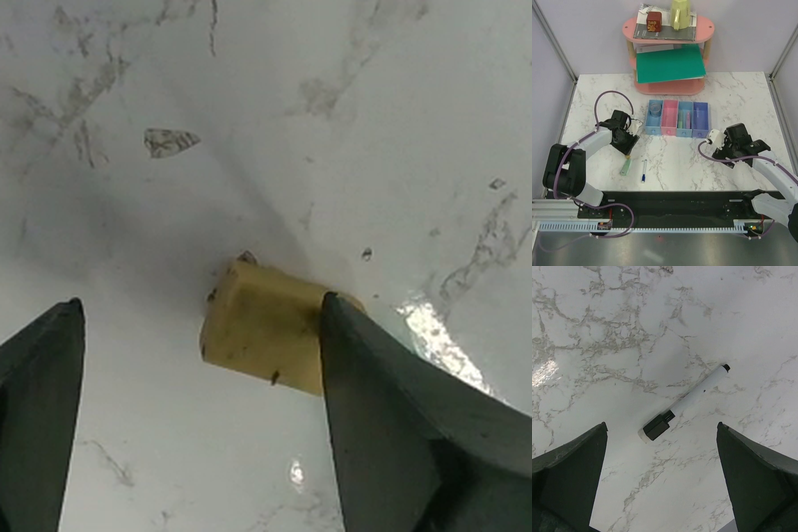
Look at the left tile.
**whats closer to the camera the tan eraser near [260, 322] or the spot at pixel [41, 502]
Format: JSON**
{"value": "spot at pixel [41, 502]"}

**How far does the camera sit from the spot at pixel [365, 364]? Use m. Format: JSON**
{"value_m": 0.109}

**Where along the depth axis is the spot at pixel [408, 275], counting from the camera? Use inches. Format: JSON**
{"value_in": 6.4}

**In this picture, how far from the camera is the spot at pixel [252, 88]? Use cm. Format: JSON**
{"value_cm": 13.5}

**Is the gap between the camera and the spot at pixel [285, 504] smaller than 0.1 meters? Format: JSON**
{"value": false}

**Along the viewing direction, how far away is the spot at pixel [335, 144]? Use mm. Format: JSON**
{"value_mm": 143}

